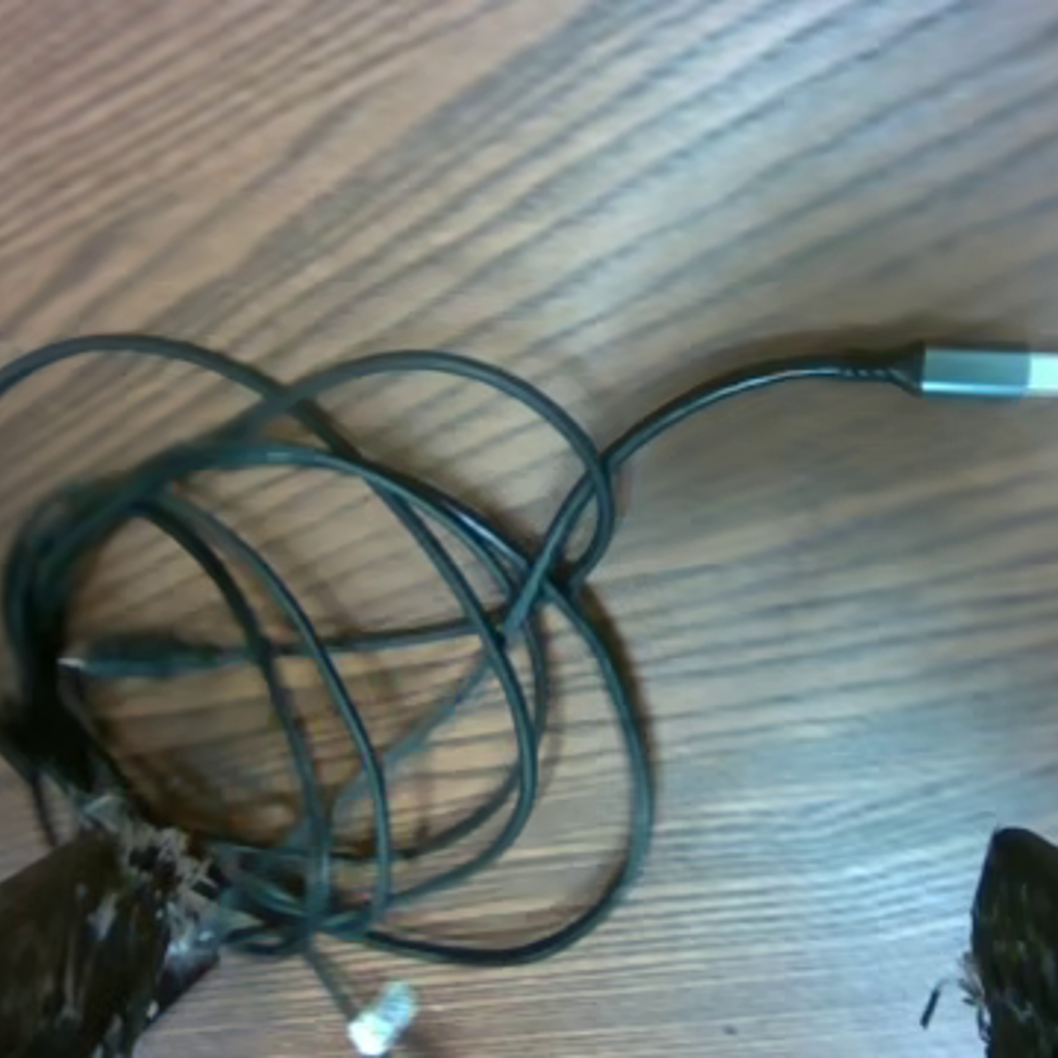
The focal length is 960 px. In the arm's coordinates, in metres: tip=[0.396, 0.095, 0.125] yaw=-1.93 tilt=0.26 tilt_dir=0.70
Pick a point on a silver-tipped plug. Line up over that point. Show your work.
Silver-tipped plug: at (988, 371)
Spot straight below the gripper: (720, 509)
Offset right in the picture ≈ 0.053 m
Offset up in the picture ≈ 0.035 m
Picture right, in the arm's axes = (cos(yaw), sin(yaw)) = (cos(-1.93), sin(-1.93)) = (-0.352, -0.936)
Picture up, in the arm's axes = (-sin(yaw), cos(yaw)) = (0.936, -0.352)
Move = offset right × picture right + offset up × picture up = 0.053 × (-0.352, -0.936) + 0.035 × (0.936, -0.352) = (0.014, -0.062) m
Target = tip + move = (0.396, 0.095) + (0.014, -0.062) = (0.410, 0.033) m
Length of the move = √(0.014² + (-0.062)²) = 0.064 m
Lined up already (within 0.02 m)? 0.064 ≥ 0.02, so no
